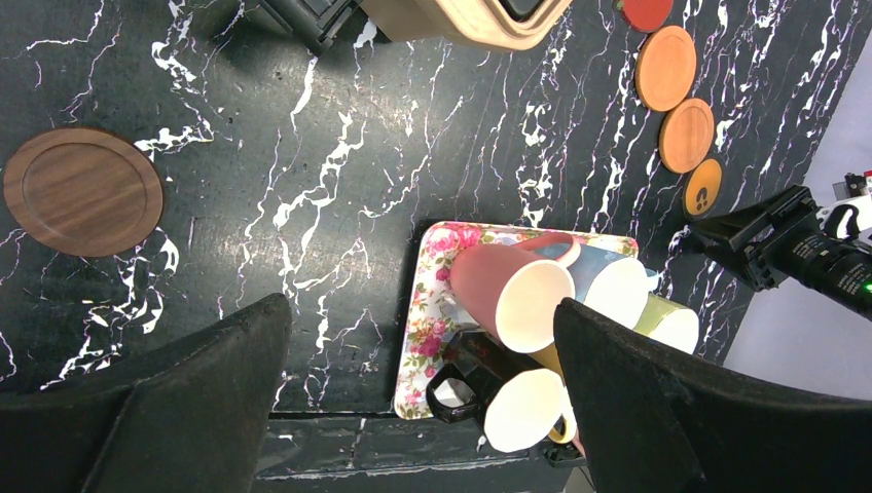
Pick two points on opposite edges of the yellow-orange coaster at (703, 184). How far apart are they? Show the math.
Real size: about 7.7 cm
Opposite edges: (691, 215), (714, 160)
Size in the image = sqrt((714 - 691)^2 + (215 - 160)^2) = 60 px
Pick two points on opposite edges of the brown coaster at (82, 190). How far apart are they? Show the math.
Real size: about 8.8 cm
Opposite edges: (83, 128), (83, 256)
Size in the image = 256 - 128 = 128 px
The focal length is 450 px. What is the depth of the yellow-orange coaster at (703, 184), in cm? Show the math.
Depth = focal length * real size / size in the image = 450 * 7.7 / 60 = 57.8 cm
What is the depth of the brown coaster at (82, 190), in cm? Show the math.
Depth = focal length * real size / size in the image = 450 * 8.8 / 128 = 30.9 cm
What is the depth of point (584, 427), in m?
0.121
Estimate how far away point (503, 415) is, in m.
0.376
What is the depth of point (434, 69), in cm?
38.7
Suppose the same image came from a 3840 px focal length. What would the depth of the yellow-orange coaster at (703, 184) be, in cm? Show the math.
Depth = focal length * real size / size in the image = 3840 * 7.7 / 60 = 492.8 cm
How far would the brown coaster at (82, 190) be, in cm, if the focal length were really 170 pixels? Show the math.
Depth = focal length * real size / size in the image = 170 * 8.8 / 128 = 11.7 cm
